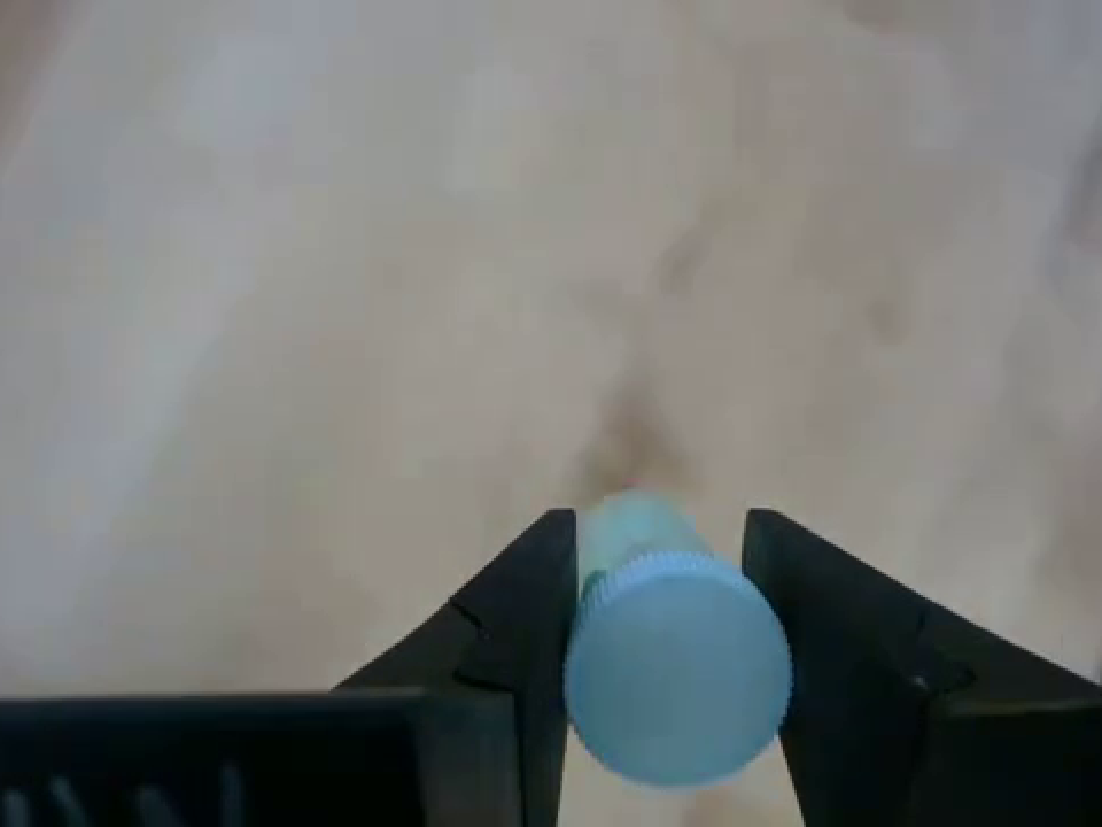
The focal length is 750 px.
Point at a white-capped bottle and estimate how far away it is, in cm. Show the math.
Pixel: (671, 667)
Edge pixels: (570, 639), (786, 639)
Size in the image = 786 - 570 = 216 px
True size ≈ 2.4 cm
Depth = focal length × true size / size in the image = 750 × 2.4 / 216 = 8.3 cm
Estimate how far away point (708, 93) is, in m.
0.295
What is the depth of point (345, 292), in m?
0.276
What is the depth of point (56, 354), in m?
0.264
